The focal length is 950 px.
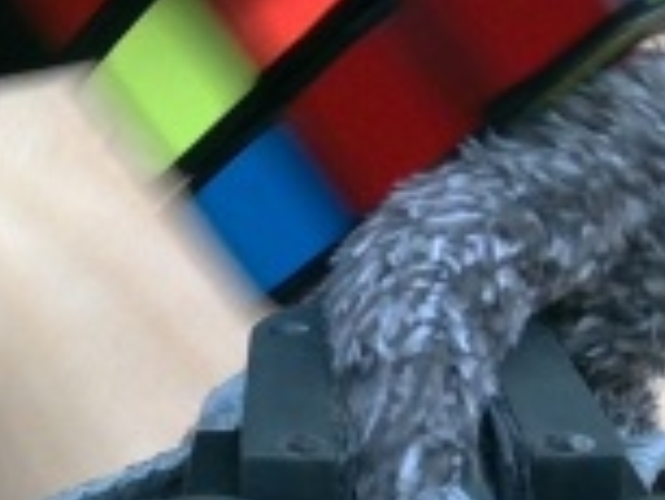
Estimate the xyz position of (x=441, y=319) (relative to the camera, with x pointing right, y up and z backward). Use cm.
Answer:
(1.0, -0.6, -8.6)

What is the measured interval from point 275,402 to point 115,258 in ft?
0.896

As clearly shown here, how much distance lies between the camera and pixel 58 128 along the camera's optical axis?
43.9cm

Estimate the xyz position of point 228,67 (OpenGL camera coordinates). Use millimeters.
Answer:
(-11, 20, -104)

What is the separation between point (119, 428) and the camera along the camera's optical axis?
26.8 centimetres

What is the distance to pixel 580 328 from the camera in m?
0.112

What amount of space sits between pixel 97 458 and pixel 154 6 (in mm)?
182

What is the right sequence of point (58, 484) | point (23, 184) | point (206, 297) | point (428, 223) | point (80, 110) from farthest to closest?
point (80, 110) → point (23, 184) → point (206, 297) → point (58, 484) → point (428, 223)

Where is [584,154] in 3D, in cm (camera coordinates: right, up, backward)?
(2.7, 1.0, -10.2)

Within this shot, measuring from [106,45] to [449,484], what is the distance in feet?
0.205

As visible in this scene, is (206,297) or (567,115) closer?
(567,115)

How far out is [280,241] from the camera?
0.106 m

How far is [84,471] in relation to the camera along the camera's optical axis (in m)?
0.253

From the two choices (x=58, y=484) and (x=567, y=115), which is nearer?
(x=567, y=115)

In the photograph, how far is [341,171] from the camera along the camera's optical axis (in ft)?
0.325

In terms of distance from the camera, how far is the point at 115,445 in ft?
0.860

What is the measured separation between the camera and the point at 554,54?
0.367ft

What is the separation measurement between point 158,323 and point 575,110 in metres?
0.227

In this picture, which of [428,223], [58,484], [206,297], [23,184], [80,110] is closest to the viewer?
[428,223]

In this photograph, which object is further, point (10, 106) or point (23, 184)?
point (10, 106)

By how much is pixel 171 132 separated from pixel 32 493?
169 mm

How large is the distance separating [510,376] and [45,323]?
0.249 meters

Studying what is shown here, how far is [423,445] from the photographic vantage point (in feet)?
0.266
